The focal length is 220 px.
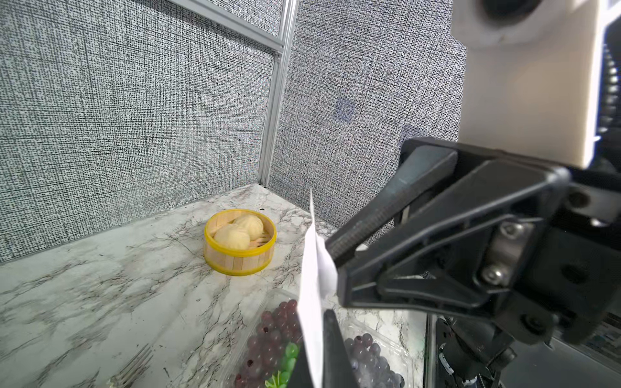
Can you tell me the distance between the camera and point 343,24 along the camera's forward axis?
627mm

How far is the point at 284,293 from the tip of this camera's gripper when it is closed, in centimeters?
39.6

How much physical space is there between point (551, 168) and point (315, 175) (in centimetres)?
73.8

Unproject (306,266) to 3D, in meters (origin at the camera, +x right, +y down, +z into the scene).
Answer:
(-0.003, 0.020, 0.068)

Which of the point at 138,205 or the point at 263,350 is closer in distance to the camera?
the point at 263,350

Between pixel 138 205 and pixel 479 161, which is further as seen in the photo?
pixel 138 205

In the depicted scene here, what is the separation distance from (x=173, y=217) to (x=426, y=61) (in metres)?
0.756

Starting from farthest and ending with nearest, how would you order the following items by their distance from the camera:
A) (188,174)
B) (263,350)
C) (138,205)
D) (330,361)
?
1. (188,174)
2. (138,205)
3. (263,350)
4. (330,361)

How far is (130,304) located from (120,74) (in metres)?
0.395

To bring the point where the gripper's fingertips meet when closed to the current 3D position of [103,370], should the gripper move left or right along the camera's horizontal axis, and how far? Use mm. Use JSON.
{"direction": "left", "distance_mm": 285}

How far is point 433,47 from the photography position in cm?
55.2

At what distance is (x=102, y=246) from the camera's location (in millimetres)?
431

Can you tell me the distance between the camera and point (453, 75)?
549 millimetres

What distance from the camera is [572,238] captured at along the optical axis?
0.076 meters

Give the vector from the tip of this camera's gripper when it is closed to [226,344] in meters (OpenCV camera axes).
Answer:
(-0.148, 0.174, 0.257)

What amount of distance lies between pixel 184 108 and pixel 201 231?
0.291m

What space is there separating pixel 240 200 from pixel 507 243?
0.704 metres

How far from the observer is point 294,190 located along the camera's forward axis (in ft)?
2.831

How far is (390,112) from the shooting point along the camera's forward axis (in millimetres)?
639

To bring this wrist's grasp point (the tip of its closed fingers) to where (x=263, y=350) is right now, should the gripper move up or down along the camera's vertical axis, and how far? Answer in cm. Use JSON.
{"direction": "down", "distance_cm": 14.6}

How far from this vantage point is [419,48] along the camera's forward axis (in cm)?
56.6

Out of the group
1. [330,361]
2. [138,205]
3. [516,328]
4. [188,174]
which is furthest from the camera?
[188,174]

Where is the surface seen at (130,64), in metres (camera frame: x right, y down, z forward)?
(-0.362, -0.241, 0.418)

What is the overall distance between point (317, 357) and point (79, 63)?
562mm

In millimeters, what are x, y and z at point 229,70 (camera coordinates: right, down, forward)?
(-243, -332, 598)

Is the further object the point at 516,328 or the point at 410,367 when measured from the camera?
the point at 410,367

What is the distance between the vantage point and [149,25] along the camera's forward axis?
16.47 inches
